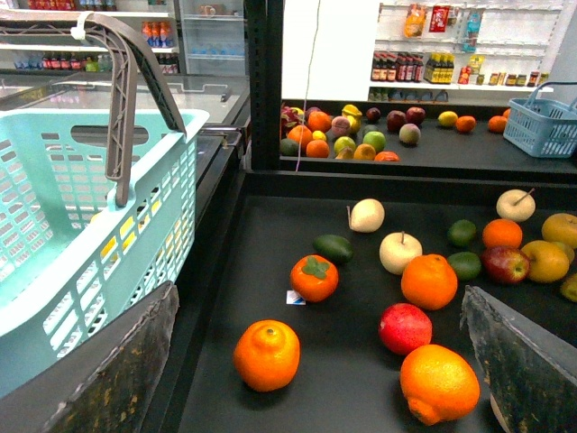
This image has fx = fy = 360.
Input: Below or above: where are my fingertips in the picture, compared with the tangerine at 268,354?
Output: Above.
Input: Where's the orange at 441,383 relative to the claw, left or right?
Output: Right.
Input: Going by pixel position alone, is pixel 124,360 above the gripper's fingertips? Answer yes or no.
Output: No.
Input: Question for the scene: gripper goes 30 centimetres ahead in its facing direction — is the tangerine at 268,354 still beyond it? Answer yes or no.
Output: No.
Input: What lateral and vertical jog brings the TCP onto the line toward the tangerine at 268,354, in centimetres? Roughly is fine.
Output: 3 centimetres left, then 31 centimetres down.
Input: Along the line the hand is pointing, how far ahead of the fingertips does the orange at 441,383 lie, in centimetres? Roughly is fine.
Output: 20 centimetres.
